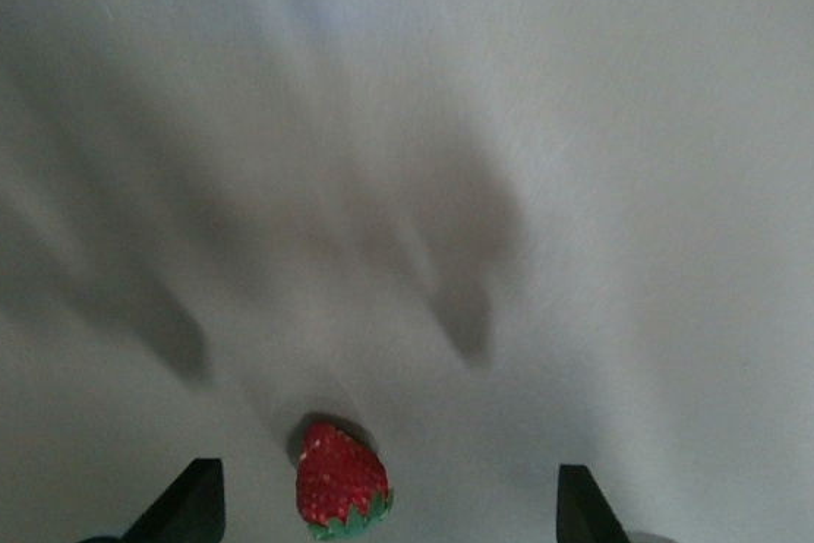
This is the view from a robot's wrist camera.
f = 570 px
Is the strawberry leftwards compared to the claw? yep
